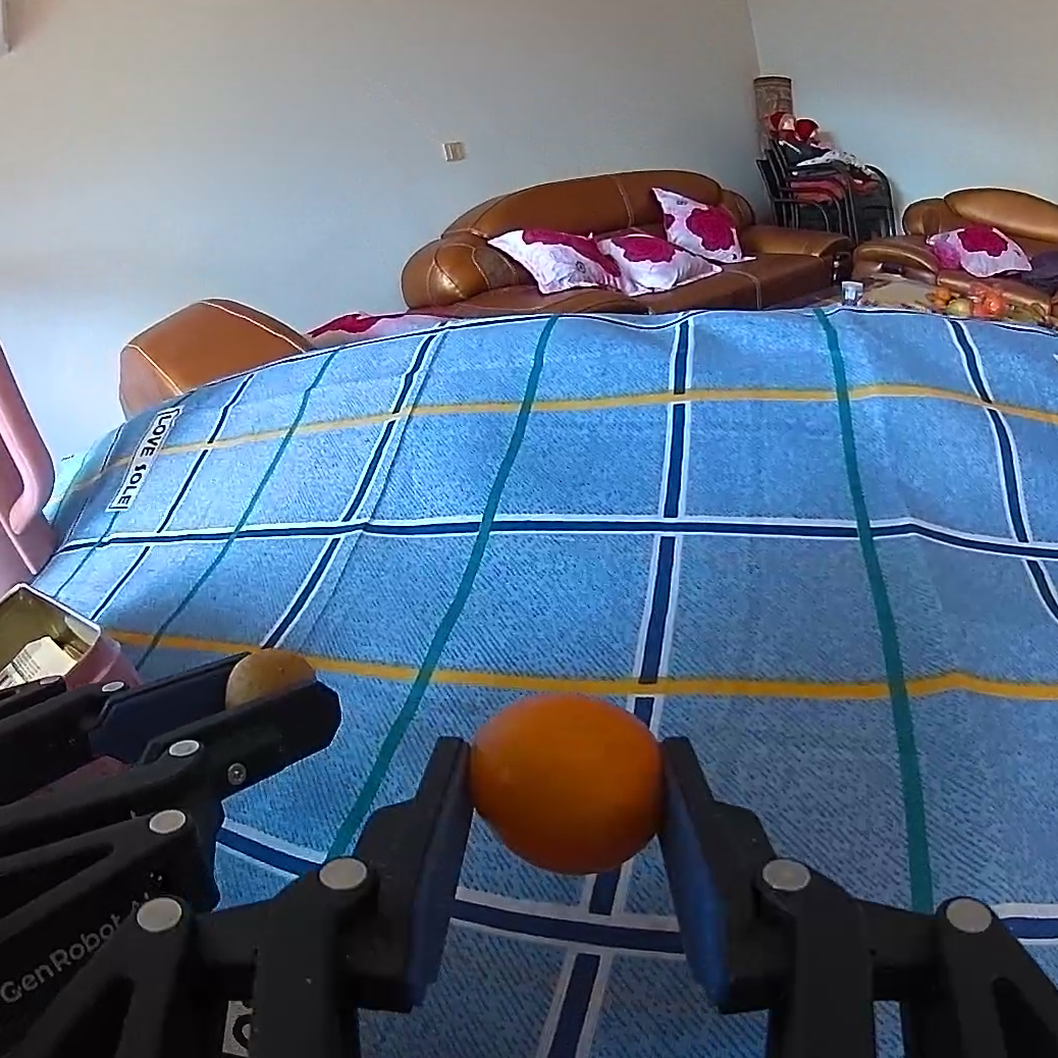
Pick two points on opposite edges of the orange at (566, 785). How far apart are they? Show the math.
True size: about 3.2 cm
Opposite edges: (566, 694), (566, 873)
Size in pixels = 873 - 694 = 179 px
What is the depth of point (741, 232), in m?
2.785
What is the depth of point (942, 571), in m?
0.203
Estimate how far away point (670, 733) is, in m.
0.177
